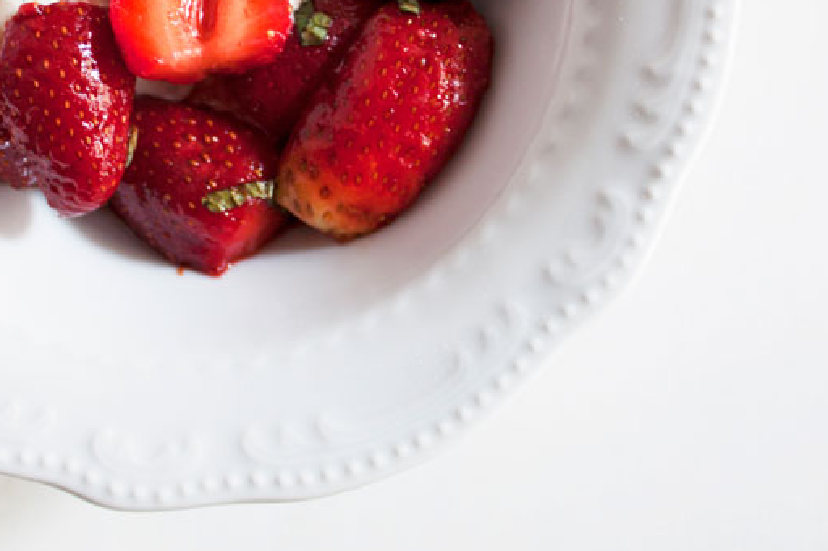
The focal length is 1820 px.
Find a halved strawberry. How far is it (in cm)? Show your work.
Position in the image: (387, 115)
Edge pixels: (309, 222), (468, 5)
Size in pixels = √((468 - 309)² + (222 - 5)²) = 269 px
Physical size ≈ 4.2 cm
Depth = focal length · physical size / size in pixels = 1820 · 4.2 / 269 = 28.4 cm
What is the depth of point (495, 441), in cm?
31.0
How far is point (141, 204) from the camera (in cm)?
29.0
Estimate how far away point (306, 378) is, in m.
0.273
